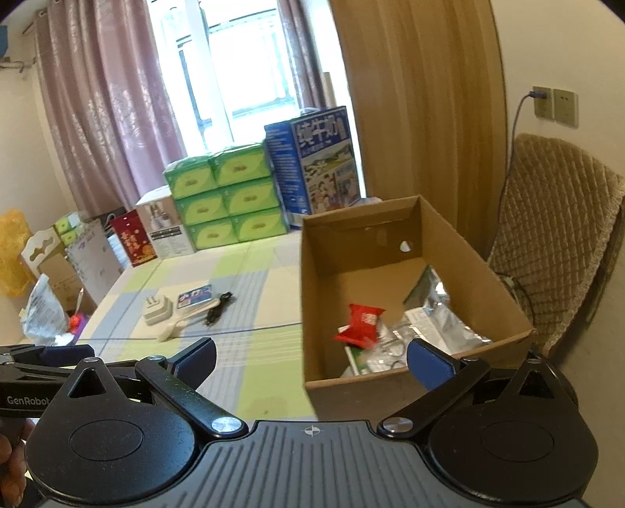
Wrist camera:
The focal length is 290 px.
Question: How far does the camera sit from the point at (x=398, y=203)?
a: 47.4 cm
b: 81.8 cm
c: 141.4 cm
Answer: a: 47.4 cm

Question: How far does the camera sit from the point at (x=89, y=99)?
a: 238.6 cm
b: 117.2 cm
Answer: b: 117.2 cm

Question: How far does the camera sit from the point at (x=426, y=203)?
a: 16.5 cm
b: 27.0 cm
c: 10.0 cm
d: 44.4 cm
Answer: d: 44.4 cm

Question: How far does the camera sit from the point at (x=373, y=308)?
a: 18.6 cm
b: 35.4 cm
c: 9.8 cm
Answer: b: 35.4 cm

